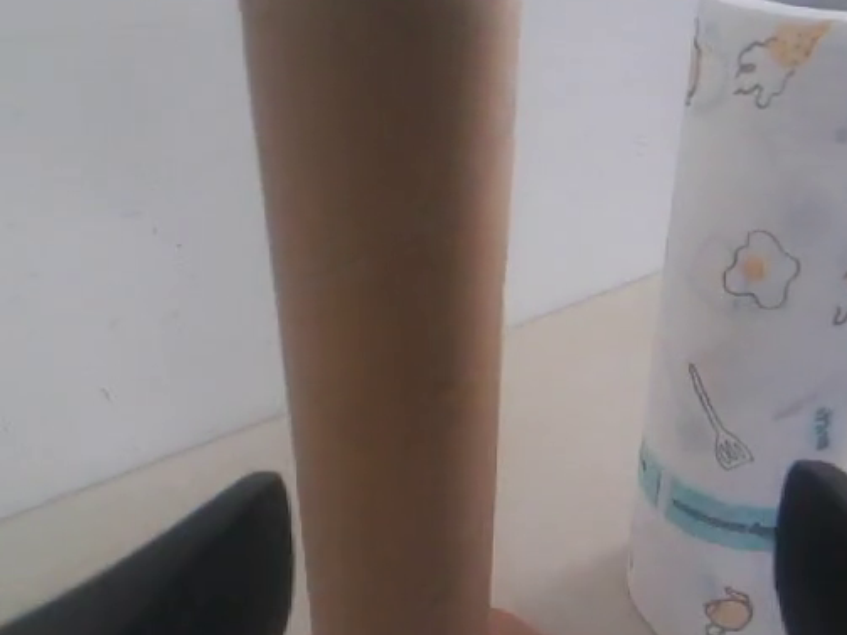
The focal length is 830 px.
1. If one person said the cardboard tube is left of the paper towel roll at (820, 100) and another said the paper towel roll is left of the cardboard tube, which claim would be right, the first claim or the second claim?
the first claim
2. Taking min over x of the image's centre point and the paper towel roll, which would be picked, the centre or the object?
the centre
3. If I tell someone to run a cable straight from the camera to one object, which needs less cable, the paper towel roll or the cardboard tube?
the cardboard tube
